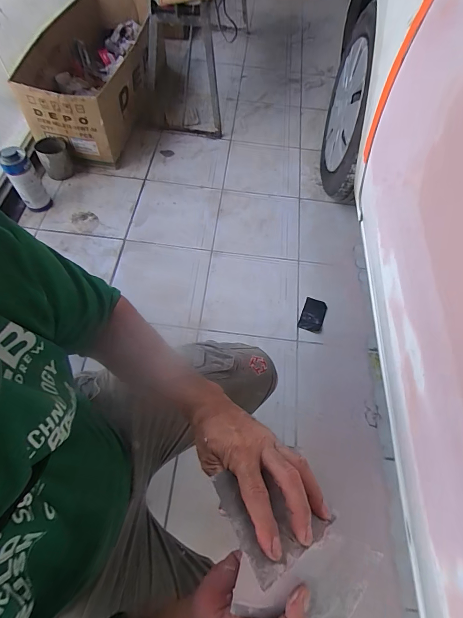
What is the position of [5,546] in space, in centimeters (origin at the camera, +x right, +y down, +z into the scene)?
(-17.6, 18.4, 26.1)

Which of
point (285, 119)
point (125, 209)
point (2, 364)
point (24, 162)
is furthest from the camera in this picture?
point (285, 119)

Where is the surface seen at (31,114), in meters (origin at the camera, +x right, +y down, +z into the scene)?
(-0.708, -0.688, 1.189)

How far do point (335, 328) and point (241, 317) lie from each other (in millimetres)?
288

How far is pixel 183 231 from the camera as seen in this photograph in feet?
3.966

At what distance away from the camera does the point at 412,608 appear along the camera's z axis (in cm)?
71.8

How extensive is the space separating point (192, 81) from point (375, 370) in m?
1.650

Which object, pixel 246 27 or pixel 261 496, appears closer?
pixel 261 496

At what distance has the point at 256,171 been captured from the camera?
1.376m

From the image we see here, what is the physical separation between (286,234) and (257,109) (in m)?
0.747

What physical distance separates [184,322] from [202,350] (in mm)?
394

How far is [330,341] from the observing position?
3.301ft

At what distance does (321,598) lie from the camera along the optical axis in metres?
0.328

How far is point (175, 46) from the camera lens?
5.972 ft

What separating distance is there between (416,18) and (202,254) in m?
0.781

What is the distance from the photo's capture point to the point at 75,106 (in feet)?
3.676

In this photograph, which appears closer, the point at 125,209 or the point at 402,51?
the point at 402,51

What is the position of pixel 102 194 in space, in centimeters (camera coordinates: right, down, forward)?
(-49.6, -43.8, 128.8)

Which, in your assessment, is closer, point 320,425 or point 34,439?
point 34,439

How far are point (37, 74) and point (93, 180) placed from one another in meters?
0.432

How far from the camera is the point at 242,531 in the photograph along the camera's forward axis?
0.292 meters

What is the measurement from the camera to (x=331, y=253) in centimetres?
117.5

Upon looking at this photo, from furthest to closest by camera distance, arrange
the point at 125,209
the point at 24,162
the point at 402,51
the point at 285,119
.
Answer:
the point at 285,119, the point at 125,209, the point at 24,162, the point at 402,51
